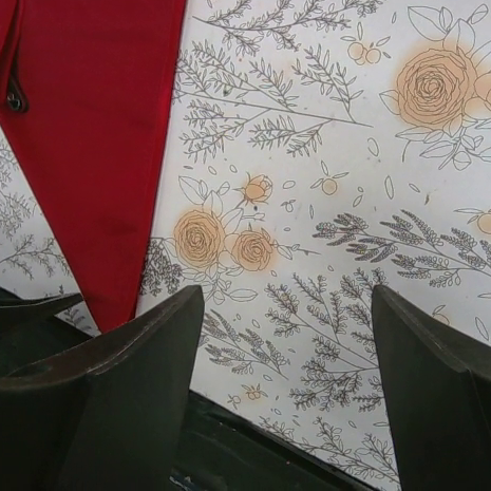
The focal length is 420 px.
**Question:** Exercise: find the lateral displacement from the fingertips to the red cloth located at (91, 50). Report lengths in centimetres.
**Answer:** I'd say 14.3 centimetres to the left.

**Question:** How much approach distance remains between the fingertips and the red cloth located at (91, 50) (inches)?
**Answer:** It's 8.5 inches.

